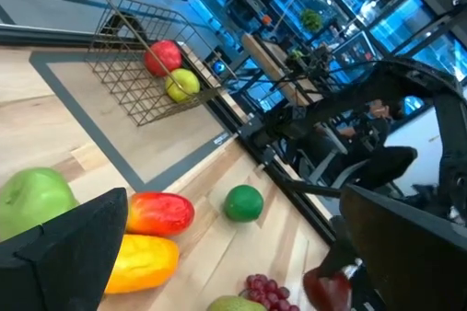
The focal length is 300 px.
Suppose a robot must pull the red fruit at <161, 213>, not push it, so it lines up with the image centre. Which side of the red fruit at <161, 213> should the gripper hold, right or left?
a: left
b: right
b

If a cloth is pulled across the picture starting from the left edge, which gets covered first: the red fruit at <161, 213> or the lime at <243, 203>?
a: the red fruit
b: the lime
a

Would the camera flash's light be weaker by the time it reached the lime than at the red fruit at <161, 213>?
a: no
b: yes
b

